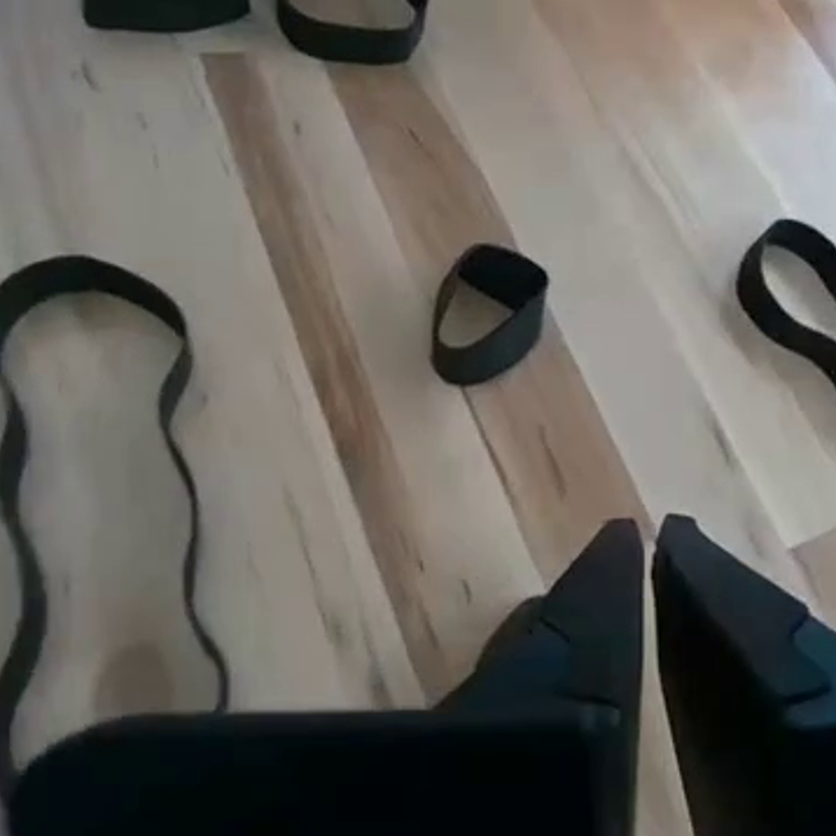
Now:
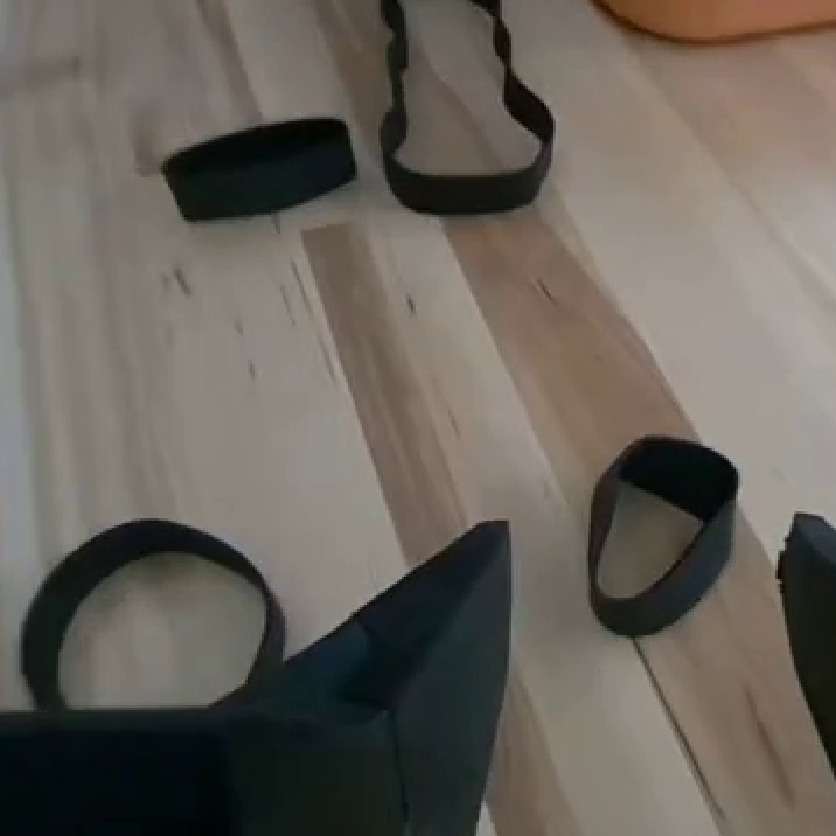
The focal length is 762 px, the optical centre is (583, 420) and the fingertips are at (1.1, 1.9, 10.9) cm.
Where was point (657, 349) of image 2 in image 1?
[497, 188]
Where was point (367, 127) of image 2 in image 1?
out of view
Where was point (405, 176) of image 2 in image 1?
[294, 18]
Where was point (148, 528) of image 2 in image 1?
[76, 266]
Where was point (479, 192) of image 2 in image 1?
[359, 44]
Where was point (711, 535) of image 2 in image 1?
[523, 317]
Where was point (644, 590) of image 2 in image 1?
[467, 344]
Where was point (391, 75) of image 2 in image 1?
out of view
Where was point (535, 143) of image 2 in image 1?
[411, 11]
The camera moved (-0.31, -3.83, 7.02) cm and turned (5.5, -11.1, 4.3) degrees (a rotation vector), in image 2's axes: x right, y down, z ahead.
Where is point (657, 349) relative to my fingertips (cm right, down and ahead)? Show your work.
Match in image 1: (497, 188)
Lens distortion: small
Corrected for the turn = (497, 188) rotated by (-5.5, 11.1, -4.3) degrees = (631, 268)
Disparity in y = 268 − 349 = -81 px
Pixels from centre = 268 − 420 = -152 px
Depth = (focal length × move down − pixels from centre × move ahead) / disparity = (762 × (-3.83) − (-152) × 7.02) / (-81) = (-2918.46 − (-1067.04)) / (-81) = -1851.42 / (-81) = 22.9 cm
Right of the camera = (x − centre x) × depth / focal length = (657 − 583) × 22.9 / 762 = 2.2 cm
Down from the camera = (y − centre y) × depth / focal length = (349 − 420) × 22.9 / 762 = -2.1 cm
Offset = (right, down, depth) − fingertips = (2.2, -2.1, 22.9) − (1.1, 1.9, 10.9) = (1.1, -4.0, 12.0) cm
Would closing now pinch that exact spot? no
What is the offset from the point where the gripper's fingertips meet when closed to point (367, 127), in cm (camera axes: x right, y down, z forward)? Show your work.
Match in image 1: out of view, so can't triangulate
Estimated depth ≈ 27.5 cm
Right of the camera ≈ -7.9 cm
Down from the camera ≈ -10.7 cm
Offset = (right, down, depth) − fingertips = (-7.9, -10.7, 27.5) − (1.1, 1.9, 10.9) = (-9.0, -12.6, 16.6) cm
Would closing now pinch that exact spot? no
